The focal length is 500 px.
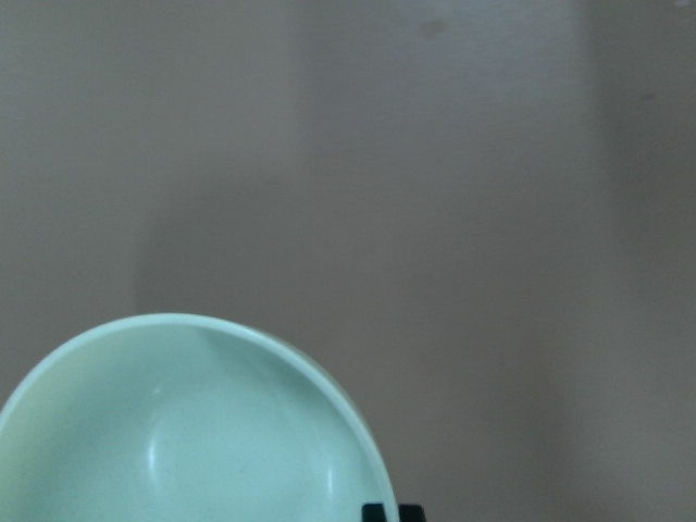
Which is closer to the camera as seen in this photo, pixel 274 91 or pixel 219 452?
pixel 219 452

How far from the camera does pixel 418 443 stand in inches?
9.94

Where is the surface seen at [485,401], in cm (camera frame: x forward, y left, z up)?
(24.4, -6.6, -6.9)

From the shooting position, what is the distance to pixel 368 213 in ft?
0.837

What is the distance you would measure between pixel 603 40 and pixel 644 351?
0.468 feet

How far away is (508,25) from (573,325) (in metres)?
0.144

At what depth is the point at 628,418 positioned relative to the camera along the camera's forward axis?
230 millimetres

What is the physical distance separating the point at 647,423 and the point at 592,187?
11.0 centimetres

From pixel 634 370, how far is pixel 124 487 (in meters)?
0.227

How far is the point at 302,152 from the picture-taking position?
262 millimetres

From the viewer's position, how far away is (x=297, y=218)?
0.264 metres

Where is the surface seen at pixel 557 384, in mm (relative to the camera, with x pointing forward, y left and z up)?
(236, -98, -59)

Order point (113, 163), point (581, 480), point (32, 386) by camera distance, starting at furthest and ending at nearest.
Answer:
point (113, 163)
point (581, 480)
point (32, 386)

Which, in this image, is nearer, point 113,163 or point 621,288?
point 621,288

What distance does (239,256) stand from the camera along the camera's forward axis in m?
0.272

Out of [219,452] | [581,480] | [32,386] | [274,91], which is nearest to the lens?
[32,386]

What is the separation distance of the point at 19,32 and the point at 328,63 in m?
0.197

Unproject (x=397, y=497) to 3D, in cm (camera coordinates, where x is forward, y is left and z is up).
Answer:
(25.6, -2.4, -12.1)

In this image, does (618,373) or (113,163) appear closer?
(618,373)

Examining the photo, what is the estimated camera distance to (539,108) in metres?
0.235

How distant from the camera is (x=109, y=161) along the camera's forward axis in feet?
0.948

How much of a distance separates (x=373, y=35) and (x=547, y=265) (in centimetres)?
14.2

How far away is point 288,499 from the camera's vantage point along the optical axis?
0.697ft
